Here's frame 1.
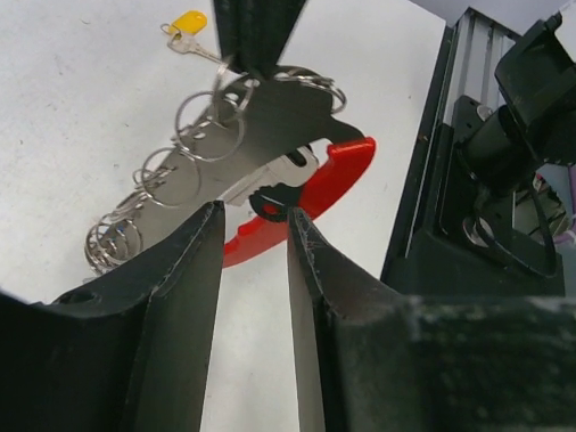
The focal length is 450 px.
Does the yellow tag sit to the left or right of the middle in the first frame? Left.
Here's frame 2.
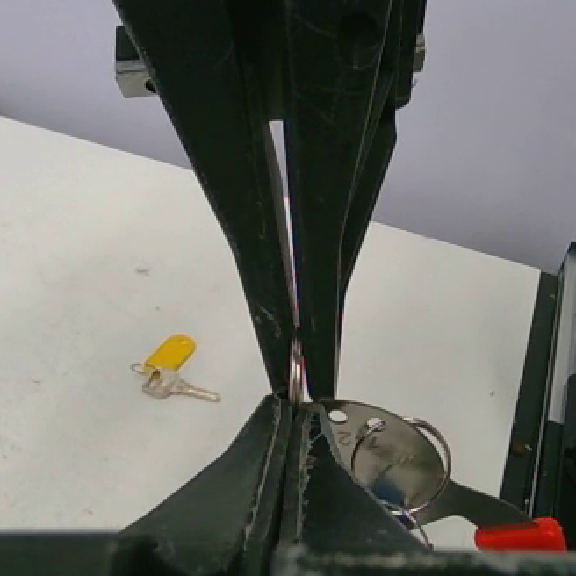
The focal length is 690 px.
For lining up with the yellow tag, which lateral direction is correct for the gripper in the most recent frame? Left.
